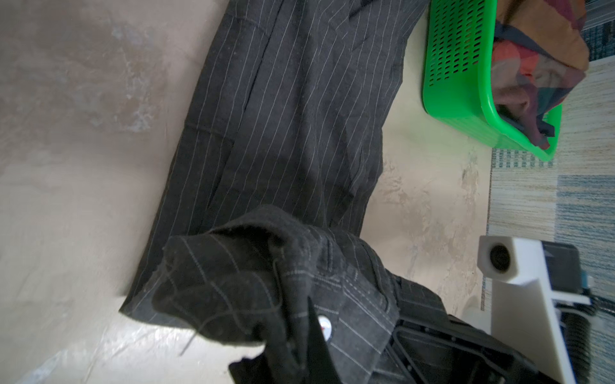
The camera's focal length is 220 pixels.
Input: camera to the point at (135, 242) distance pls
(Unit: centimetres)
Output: about 16.6 cm
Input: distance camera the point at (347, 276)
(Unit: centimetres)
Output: about 11.3 cm
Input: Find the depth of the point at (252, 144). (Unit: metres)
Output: about 0.203 m
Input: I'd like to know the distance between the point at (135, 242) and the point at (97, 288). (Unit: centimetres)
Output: about 3.7 cm
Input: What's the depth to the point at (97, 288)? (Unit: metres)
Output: about 0.156 m
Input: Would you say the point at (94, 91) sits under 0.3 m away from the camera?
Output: yes
